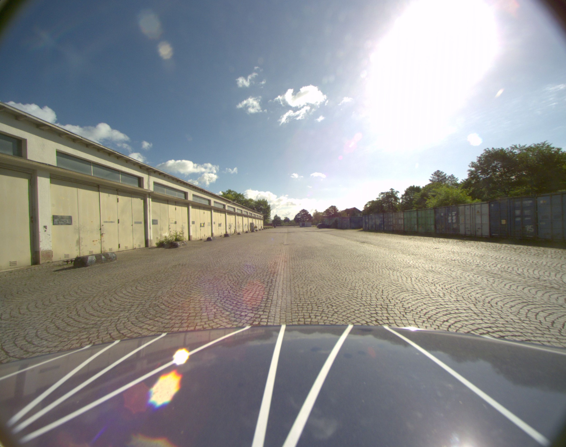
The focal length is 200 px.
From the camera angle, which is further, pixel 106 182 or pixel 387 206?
pixel 387 206

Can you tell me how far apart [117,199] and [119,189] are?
1.87 ft

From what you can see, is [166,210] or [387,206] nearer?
[166,210]

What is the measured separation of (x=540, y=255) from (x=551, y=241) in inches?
169

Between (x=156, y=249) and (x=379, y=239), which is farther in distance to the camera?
(x=379, y=239)

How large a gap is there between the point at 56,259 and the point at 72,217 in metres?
1.93

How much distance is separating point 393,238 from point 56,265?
2245 centimetres

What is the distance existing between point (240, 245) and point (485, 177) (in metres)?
42.0

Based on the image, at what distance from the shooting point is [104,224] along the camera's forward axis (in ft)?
35.0

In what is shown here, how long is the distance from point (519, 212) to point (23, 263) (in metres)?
24.5

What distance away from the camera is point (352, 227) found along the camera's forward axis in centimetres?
4328

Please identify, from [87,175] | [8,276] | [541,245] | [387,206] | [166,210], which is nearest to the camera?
[8,276]

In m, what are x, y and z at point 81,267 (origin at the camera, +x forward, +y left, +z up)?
(7.15, 7.28, -1.51)

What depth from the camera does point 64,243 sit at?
8.77 metres

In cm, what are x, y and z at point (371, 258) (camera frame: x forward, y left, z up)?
(919, -407, -150)

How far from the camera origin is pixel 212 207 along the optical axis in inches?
993

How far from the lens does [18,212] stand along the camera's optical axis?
23.8 ft

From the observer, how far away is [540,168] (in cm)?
2638

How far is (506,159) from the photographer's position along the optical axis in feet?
101

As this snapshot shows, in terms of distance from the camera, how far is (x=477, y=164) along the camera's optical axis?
3442 centimetres

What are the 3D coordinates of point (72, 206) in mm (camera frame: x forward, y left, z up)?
(9094, 9696, 895)

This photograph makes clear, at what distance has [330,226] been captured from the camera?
56.8 m

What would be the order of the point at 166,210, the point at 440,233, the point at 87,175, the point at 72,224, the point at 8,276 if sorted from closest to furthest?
the point at 8,276
the point at 72,224
the point at 87,175
the point at 166,210
the point at 440,233
